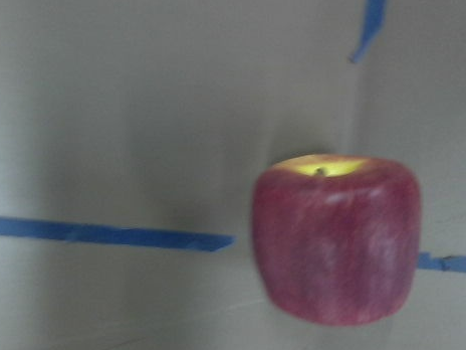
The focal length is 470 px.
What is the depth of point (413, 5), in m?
0.227
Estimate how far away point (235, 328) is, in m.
0.261
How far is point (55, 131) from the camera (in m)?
0.226
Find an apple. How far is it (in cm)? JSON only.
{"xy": [336, 217], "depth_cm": 18.3}
